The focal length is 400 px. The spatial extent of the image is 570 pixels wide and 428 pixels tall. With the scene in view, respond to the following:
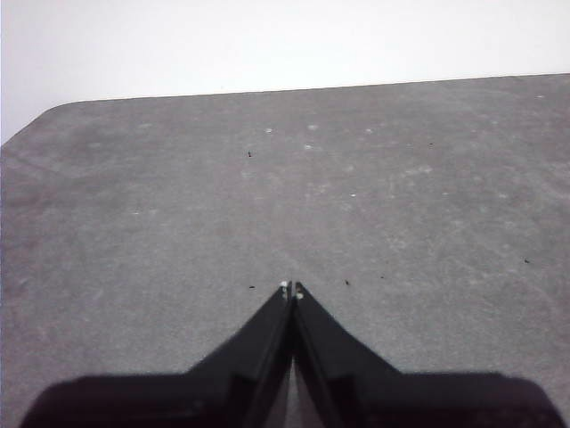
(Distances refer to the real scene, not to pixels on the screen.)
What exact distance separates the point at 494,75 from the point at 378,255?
0.623 meters

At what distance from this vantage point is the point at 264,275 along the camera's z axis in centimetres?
32.2

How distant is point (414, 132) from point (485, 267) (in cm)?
29.1

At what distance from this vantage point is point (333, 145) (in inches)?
21.14

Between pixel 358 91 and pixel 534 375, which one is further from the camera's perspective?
pixel 358 91

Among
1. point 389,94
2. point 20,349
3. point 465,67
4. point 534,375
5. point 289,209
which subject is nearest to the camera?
point 534,375

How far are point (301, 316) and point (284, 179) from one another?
36.0 centimetres

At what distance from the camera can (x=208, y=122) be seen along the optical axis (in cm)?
62.3

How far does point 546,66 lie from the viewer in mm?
782

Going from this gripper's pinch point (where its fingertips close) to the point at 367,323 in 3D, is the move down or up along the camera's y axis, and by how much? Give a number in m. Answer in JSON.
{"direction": "down", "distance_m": 0.048}

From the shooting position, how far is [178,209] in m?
0.410

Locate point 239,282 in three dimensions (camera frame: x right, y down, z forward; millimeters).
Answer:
(-41, 53, 317)

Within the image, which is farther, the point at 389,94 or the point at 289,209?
the point at 389,94

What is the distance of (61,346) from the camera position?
0.270 m

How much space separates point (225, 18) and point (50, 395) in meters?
0.729

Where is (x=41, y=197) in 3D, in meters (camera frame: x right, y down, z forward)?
(-0.271, -0.018, 0.440)

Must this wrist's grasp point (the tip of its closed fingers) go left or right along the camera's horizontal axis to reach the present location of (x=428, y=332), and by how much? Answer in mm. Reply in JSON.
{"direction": "right", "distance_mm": 92}

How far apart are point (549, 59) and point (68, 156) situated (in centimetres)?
85.1

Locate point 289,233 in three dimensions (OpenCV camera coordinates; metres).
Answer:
(-0.002, 0.017, 0.370)

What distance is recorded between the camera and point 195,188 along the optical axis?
0.448 meters

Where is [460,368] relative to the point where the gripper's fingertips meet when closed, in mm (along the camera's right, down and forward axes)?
(102, 67, 114)

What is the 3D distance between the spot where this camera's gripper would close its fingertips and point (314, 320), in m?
0.031

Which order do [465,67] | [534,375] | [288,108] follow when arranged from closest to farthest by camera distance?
[534,375]
[288,108]
[465,67]

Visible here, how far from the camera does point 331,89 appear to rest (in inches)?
29.78

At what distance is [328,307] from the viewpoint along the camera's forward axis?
0.292m

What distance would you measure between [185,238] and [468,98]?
552 mm

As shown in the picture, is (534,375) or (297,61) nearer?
(534,375)
